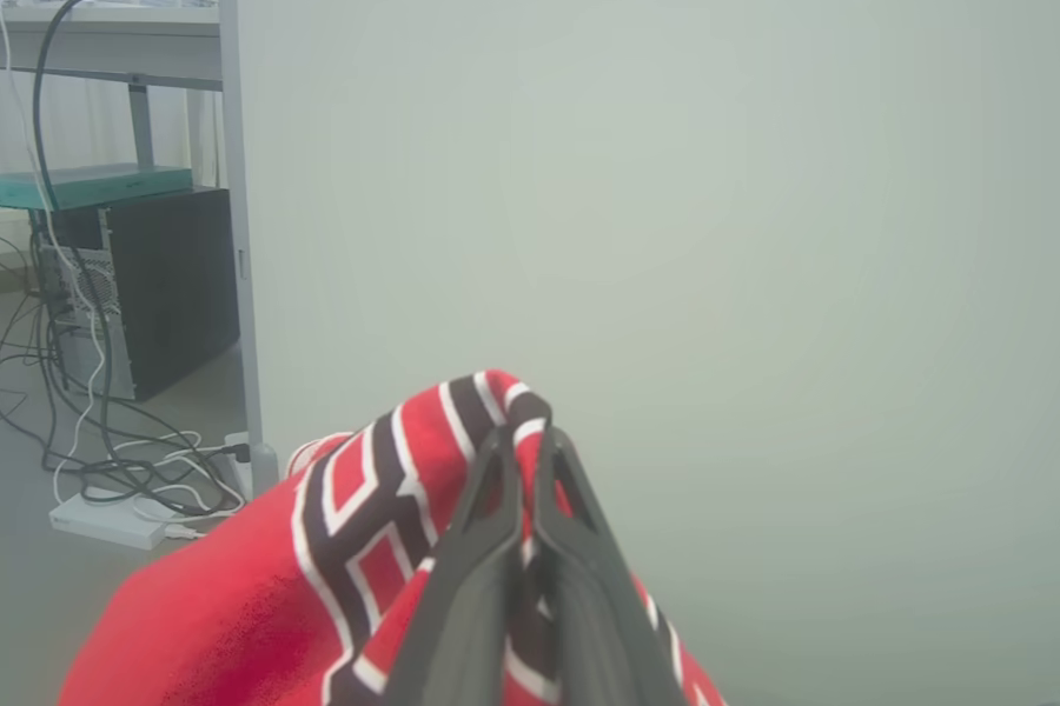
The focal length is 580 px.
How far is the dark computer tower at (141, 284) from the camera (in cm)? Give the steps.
Physical size ≈ 47.6 cm
Opposite edges: (128, 200), (158, 390)
Size in the image = √((158 − 128)² + (390 − 200)²) = 192 px
Depth = focal length × physical size / size in the image = 580 × 47.6 / 192 = 143.8 cm
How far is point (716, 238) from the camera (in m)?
0.51
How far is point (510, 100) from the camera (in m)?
0.53
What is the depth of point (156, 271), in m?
1.40
